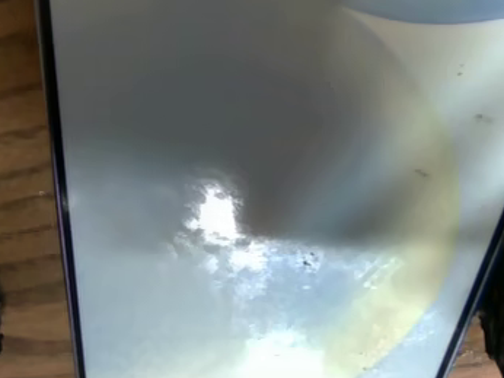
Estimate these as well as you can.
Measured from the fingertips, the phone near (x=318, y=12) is 5.9 cm away.
